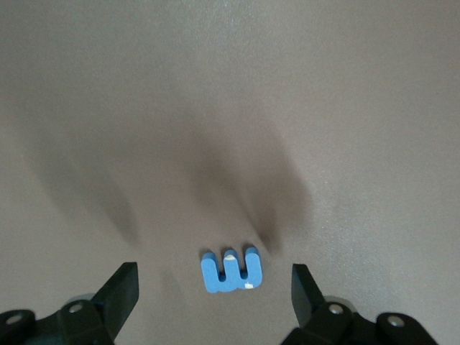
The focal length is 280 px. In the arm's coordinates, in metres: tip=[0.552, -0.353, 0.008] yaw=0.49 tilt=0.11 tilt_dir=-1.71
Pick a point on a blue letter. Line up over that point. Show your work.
Blue letter: pixel (231, 271)
Spot straight below the gripper: (216, 273)
Error right in the picture ≈ 0.009 m
Error up in the picture ≈ 0.002 m
Picture right, in the arm's axes = (cos(yaw), sin(yaw)) = (cos(0.49), sin(0.49)) = (0.882, 0.471)
Picture up, in the arm's axes = (-sin(yaw), cos(yaw)) = (-0.471, 0.882)
Move = error right × picture right + error up × picture up = 0.009 × (0.882, 0.471) + 0.002 × (-0.471, 0.882) = (0.007, 0.006) m
Goal = tip + move = (0.552, -0.353) + (0.007, 0.006) = (0.559, -0.347) m
Length of the move = √(0.007² + 0.006²) = 0.009 m
Already lined up (within 0.02 m)? 0.009 < 0.02, so yes
